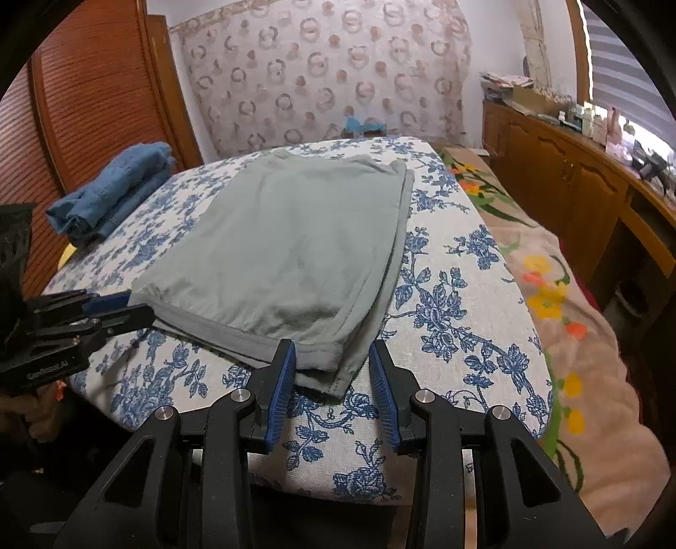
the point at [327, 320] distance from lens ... 0.14 metres
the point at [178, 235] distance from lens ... 0.26 metres
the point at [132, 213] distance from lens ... 0.37 metres
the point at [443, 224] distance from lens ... 0.20 metres
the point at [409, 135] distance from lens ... 1.79 metres
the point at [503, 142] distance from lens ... 1.37 metres
